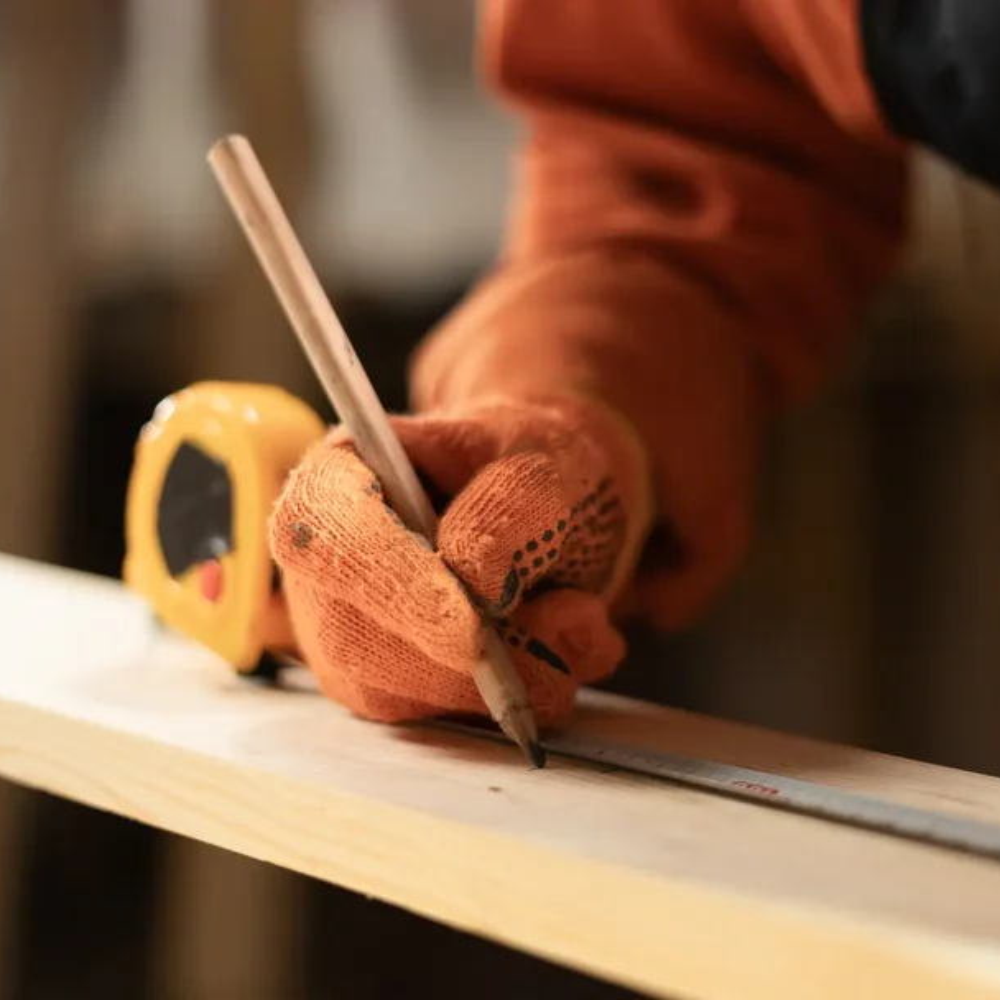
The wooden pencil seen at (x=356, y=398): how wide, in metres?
0.009 metres
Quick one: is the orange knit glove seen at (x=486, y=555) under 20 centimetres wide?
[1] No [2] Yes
[2] Yes
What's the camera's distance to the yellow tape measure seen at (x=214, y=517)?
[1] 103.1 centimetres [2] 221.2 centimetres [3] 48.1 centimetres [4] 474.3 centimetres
[3] 48.1 centimetres
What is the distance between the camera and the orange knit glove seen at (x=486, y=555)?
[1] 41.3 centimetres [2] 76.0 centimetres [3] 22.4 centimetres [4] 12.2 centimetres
[1] 41.3 centimetres
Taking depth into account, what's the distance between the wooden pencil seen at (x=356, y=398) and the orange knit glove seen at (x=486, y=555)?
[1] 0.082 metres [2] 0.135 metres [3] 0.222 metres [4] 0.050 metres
[4] 0.050 metres
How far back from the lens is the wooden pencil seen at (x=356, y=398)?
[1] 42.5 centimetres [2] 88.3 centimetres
[1] 42.5 centimetres
